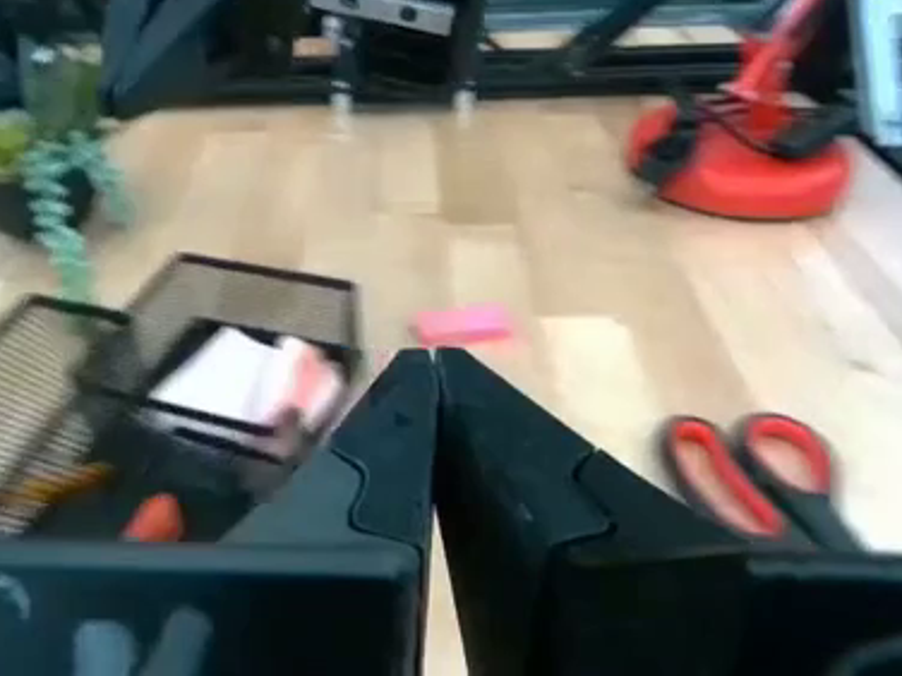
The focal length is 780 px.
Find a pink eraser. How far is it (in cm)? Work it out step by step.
Pixel: (478, 324)
Opposite edges: (416, 332), (506, 320)
Apparent size = sqrt((506 - 416)^2 + (332 - 320)^2) = 91 px
Actual size: about 5.1 cm
Depth = focal length * actual size / apparent size = 780 * 5.1 / 91 = 43.7 cm
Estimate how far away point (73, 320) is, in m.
0.307
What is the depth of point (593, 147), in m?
0.600
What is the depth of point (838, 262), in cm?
46.6
